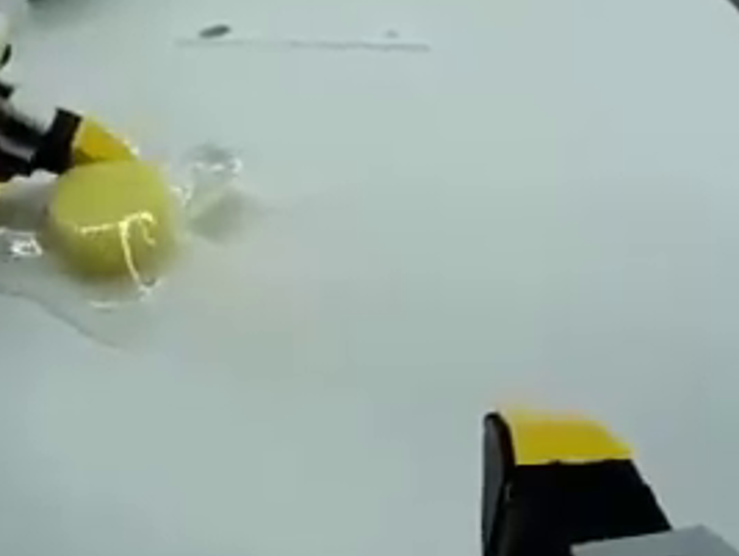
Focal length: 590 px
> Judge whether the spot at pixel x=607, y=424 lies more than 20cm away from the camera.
Yes
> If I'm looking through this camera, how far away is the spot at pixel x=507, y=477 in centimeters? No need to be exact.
10cm
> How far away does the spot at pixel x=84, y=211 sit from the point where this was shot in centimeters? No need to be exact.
32cm
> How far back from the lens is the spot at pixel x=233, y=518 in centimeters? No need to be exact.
23cm
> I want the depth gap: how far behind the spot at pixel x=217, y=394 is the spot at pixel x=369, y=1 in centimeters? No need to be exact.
40cm
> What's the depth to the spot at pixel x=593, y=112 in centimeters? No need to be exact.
45cm
